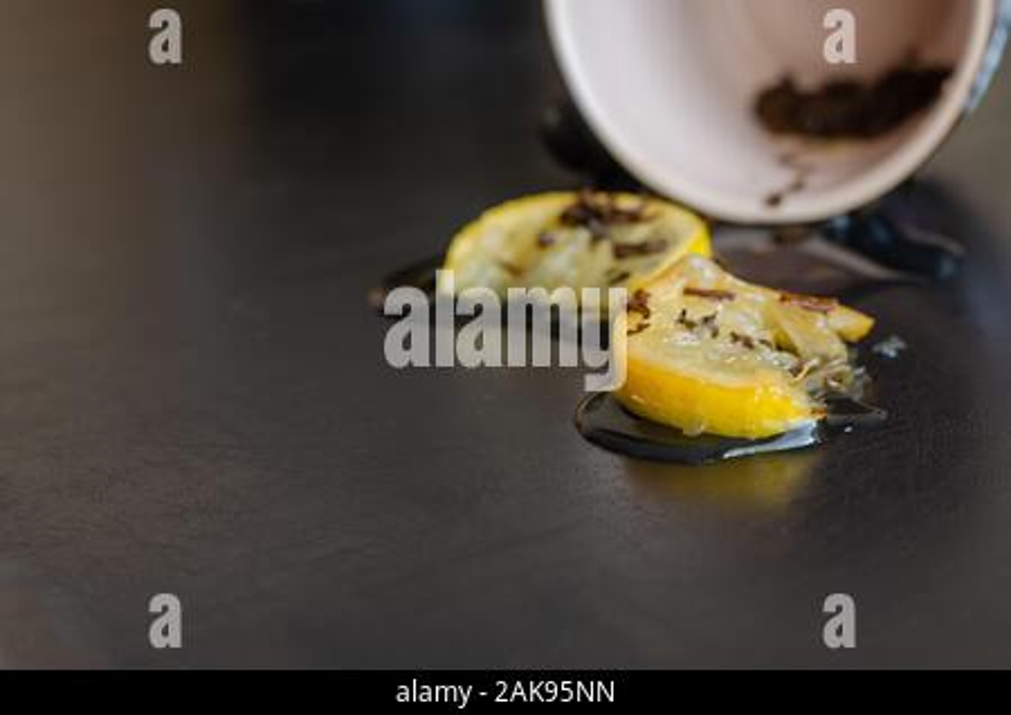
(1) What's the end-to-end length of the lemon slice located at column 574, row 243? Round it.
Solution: Approx. 5 centimeters.
